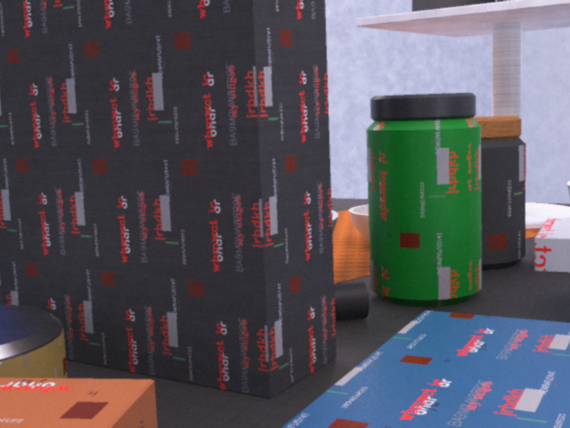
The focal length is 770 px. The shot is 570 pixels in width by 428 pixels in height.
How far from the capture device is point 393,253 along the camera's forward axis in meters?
0.45

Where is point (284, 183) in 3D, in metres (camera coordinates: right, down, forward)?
(0.000, -0.013, 0.325)

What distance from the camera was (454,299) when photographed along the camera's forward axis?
0.45 m

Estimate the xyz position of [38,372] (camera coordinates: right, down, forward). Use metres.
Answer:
(-0.096, 0.062, 0.307)

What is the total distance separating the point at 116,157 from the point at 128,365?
9.7 cm

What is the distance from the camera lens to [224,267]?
326 mm

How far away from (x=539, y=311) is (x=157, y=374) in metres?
0.22

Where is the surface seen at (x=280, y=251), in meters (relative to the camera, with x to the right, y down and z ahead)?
(-0.002, 0.016, 0.325)

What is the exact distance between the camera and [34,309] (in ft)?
1.14

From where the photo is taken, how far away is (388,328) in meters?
0.42

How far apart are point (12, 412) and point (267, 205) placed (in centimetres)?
12.6

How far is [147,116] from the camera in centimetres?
33.7

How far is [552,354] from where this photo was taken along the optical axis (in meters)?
0.31

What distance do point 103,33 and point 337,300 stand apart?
185mm

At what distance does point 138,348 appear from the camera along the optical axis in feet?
1.18

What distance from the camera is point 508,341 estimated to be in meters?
0.33

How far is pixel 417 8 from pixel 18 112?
50.7 centimetres

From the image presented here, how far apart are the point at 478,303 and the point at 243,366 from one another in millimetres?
187
